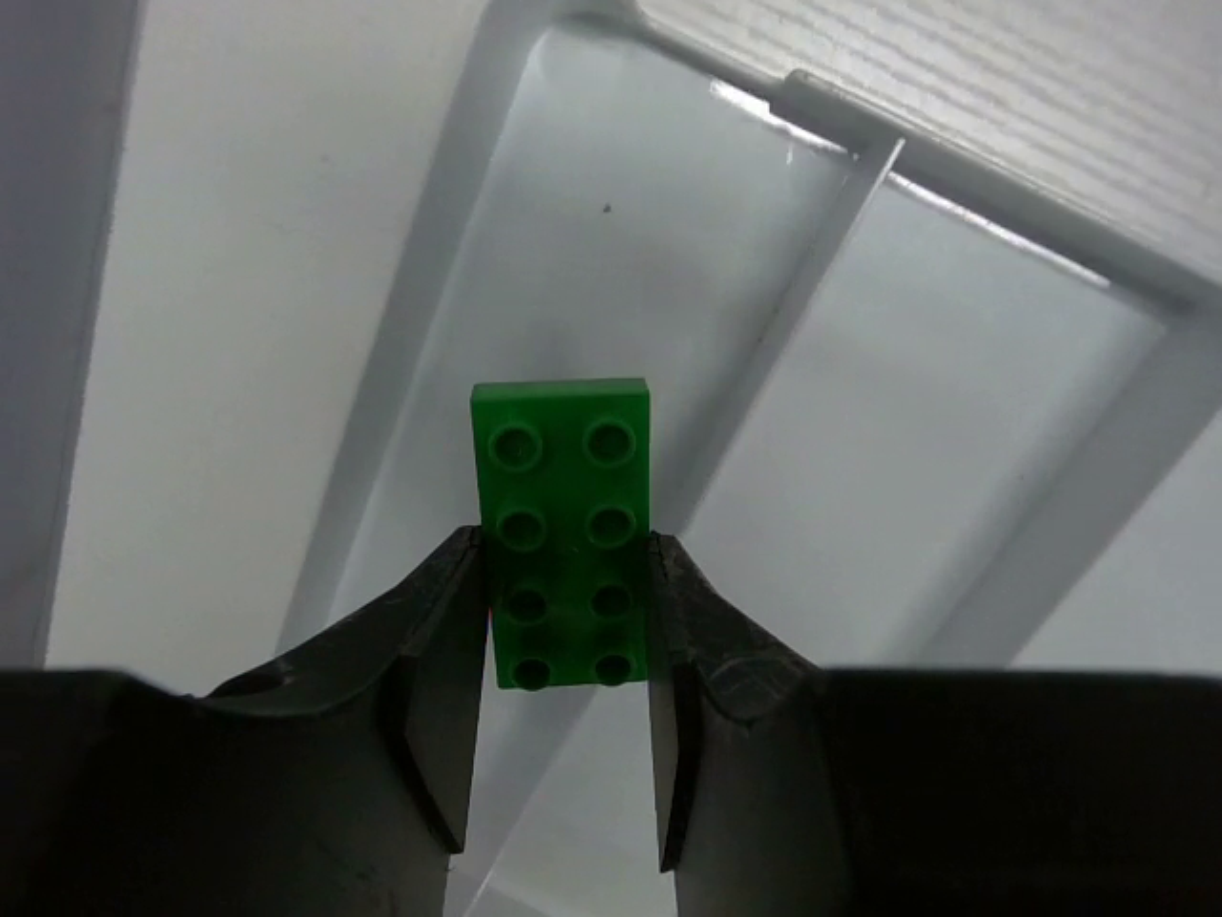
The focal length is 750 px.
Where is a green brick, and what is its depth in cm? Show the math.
Pixel: (562, 447)
Edges: (485, 534), (646, 534)
Size in pixels = 646 - 485 = 161 px
Physical size ≈ 3.0 cm
Distance from the camera = focal length * physical size / size in pixels = 750 * 3.0 / 161 = 14.0 cm
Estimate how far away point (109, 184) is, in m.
0.20
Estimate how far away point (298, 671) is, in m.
0.08
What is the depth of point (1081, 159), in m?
0.16
